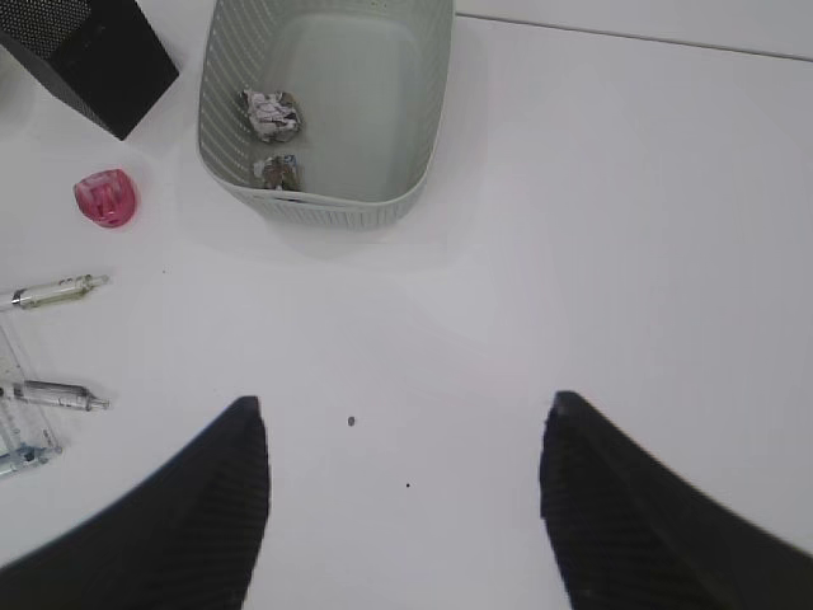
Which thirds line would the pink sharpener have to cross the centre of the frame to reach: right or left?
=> right
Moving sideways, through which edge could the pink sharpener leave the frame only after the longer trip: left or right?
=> right
